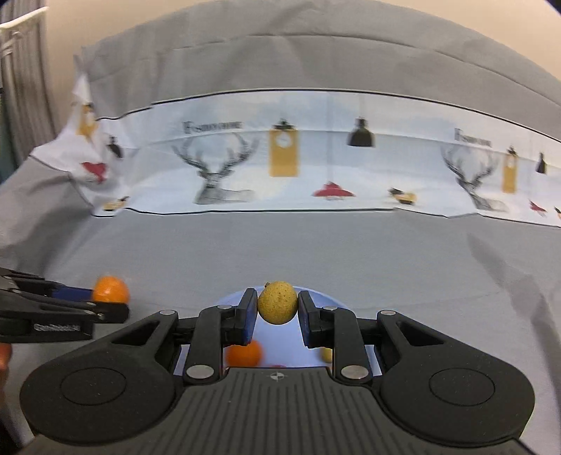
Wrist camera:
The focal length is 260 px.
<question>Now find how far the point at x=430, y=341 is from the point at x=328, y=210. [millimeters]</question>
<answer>Roughly 405 millimeters</answer>
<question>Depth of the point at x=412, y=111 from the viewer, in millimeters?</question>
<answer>Roughly 474 millimeters</answer>
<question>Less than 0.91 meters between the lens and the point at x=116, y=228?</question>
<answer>Yes</answer>
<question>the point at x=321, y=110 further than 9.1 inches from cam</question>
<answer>Yes</answer>
